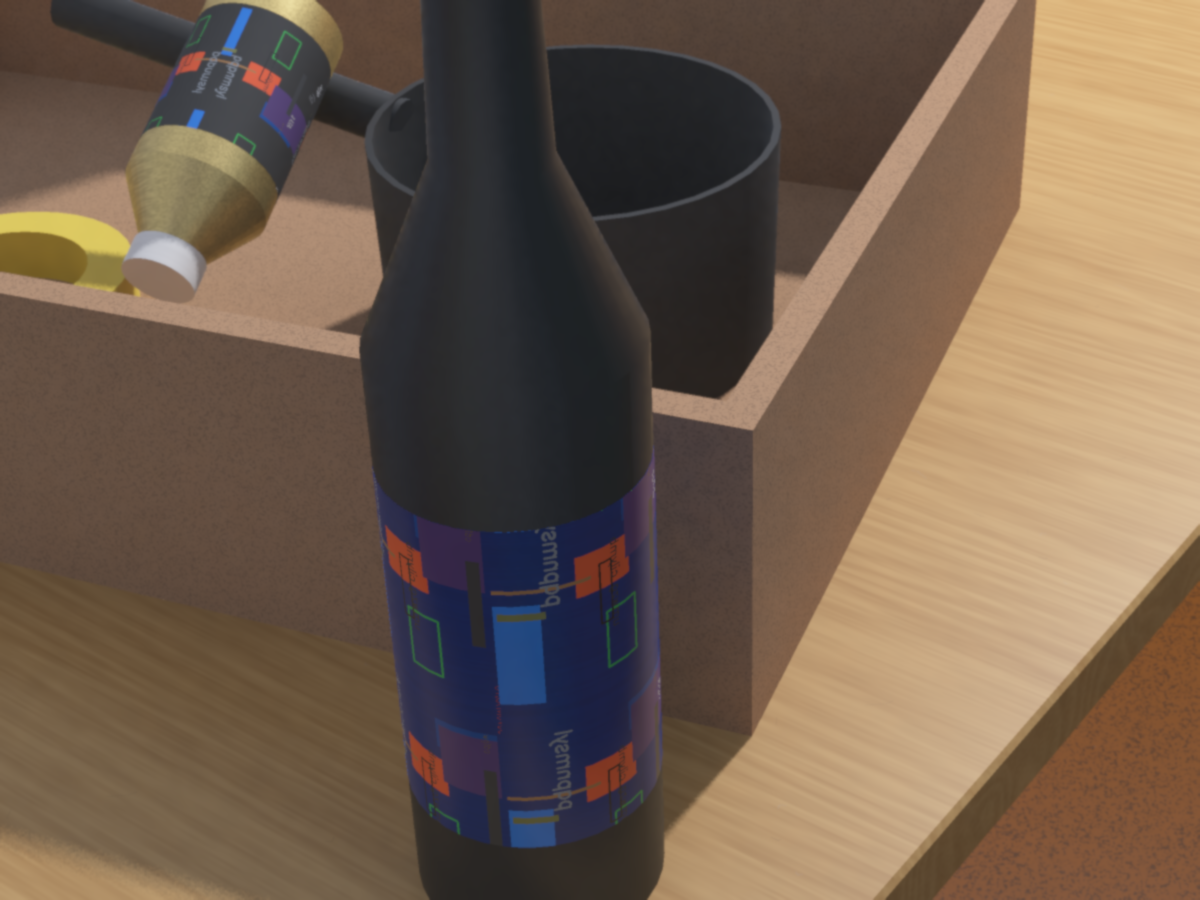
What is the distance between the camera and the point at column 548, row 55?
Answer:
About 937 mm
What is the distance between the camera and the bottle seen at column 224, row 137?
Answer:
About 822 mm
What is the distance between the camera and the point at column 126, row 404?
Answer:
About 726 mm
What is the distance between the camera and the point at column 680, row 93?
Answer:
About 932 mm
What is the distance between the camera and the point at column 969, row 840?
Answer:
About 683 mm
